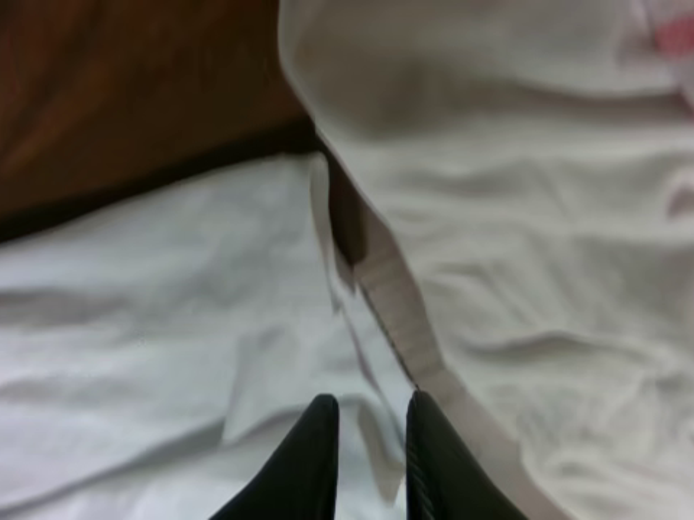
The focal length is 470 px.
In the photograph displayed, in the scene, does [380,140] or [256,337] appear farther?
[256,337]

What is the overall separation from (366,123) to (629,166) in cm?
7.4

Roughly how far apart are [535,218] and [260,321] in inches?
4.29

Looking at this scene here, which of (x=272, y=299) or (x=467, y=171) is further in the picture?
(x=272, y=299)

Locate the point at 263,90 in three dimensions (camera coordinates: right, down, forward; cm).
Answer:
(-2.6, -5.5, 15.2)

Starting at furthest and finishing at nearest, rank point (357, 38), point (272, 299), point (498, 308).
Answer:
point (272, 299) → point (498, 308) → point (357, 38)

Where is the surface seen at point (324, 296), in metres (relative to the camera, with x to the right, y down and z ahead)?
(-0.008, 0.014, 0.177)

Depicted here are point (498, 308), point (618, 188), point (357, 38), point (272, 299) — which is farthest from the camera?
point (272, 299)

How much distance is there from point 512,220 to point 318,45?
0.247 ft

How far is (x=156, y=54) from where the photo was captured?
154 millimetres

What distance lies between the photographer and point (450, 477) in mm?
61

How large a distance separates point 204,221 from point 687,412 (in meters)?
0.183

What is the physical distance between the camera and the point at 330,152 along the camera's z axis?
0.156 m

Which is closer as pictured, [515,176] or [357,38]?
[357,38]

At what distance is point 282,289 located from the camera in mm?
179

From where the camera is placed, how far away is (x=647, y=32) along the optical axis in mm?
108

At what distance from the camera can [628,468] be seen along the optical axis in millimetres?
172

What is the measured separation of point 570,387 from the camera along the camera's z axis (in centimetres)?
16.4

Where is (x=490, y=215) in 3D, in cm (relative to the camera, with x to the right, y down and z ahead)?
(4.3, -1.3, 13.9)

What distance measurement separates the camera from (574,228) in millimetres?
138

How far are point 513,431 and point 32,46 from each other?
220mm

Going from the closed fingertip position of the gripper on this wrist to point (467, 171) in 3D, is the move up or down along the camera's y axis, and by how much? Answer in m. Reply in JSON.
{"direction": "up", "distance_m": 0.060}

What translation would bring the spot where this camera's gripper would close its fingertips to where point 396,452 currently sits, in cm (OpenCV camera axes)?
(1.6, 4.5, 9.7)

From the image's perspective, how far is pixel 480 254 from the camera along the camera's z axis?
0.149 metres

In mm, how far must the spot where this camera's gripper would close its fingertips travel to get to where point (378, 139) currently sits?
68

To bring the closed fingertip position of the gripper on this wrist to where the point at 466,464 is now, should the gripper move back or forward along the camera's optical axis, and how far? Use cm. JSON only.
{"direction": "back", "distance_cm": 3.0}

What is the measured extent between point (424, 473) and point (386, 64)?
3.44 inches
